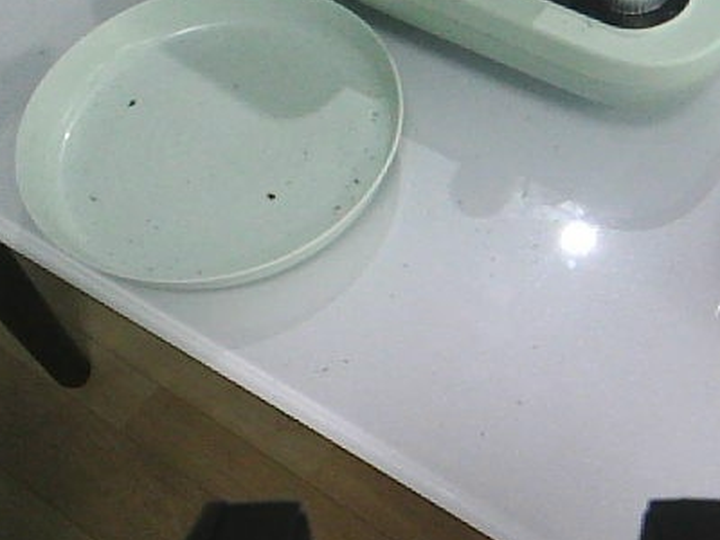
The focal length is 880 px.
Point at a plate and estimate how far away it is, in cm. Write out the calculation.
Pixel: (215, 132)
Endpoints: (18, 135), (398, 135)
Size in pixels = 398 - 18 = 380 px
Actual size ~ 18.2 cm
Distance from the camera = focal length * actual size / size in pixels = 880 * 18.2 / 380 = 42.1 cm
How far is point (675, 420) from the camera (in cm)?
36.2
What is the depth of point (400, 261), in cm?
40.3
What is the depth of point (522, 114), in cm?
44.1
